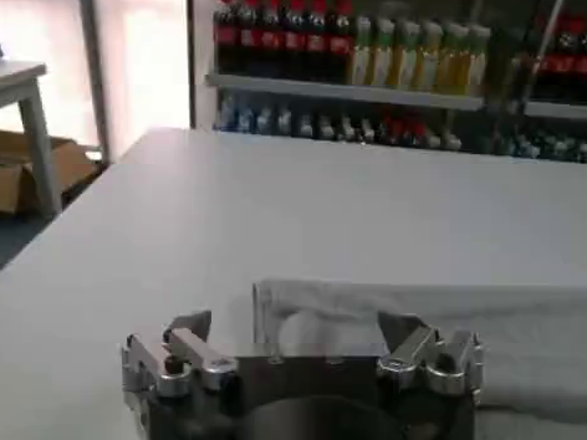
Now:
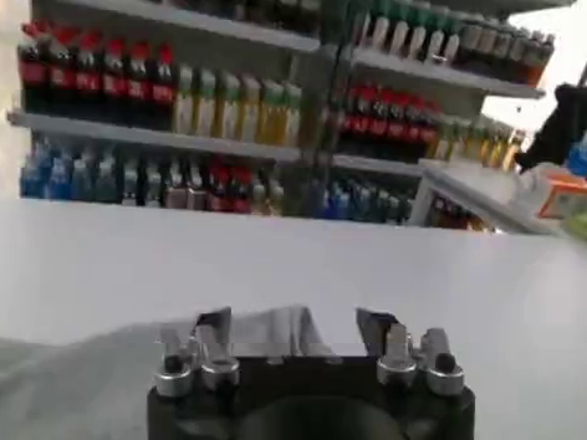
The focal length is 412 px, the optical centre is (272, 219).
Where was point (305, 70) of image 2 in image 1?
[488, 8]
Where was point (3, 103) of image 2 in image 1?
[202, 65]
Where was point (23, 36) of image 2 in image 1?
[218, 3]
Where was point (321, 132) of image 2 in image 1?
[512, 77]
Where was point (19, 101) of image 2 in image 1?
[213, 63]
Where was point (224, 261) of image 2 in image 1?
[442, 192]
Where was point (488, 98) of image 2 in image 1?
out of view
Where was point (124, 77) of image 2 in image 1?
[305, 32]
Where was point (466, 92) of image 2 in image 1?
out of view
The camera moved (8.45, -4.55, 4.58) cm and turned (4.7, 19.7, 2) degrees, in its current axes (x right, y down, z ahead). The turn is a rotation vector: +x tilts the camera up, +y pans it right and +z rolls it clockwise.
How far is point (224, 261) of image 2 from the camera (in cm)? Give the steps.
In image 1: (442, 192)
Lens distortion: small
Corrected for the turn = (442, 192) rotated by (-4.7, -19.7, -2) degrees = (291, 224)
Disparity in x = 291 − 224 = 67 px
Pixels from centre = 291 − 272 = 19 px
Depth = (focal length × move right − pixels from centre × move ahead) / disparity = (412 × 8.45 − 19 × 4.58) / 67 = (3481.4 − 87.02) / 67 = 3394.38 / 67 = 50.7 cm
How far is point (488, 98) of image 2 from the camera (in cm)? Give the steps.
In image 1: out of view, so can't triangulate
Depth ≈ 192.1 cm
